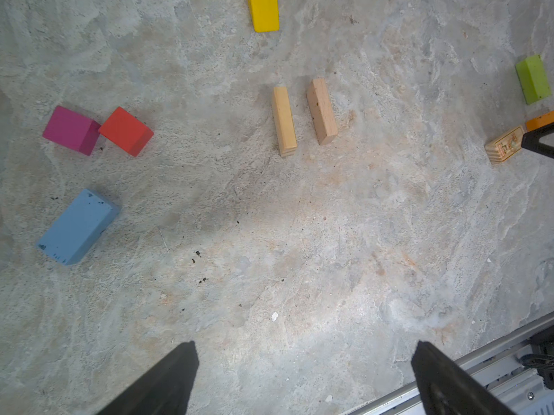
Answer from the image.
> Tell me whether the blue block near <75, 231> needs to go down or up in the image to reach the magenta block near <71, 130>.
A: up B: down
A
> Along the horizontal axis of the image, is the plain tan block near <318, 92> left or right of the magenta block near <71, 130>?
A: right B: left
A
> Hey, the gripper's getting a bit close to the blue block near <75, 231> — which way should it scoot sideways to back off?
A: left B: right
B
